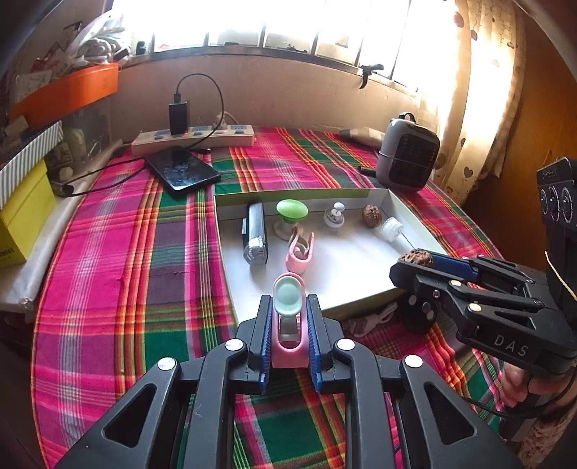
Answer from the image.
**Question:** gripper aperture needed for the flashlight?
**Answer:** 2.3 centimeters

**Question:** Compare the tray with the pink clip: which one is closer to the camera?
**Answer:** the pink clip

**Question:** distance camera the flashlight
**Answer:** 19.7 centimeters

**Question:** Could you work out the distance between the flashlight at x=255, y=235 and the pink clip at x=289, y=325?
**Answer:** 10.8 centimeters

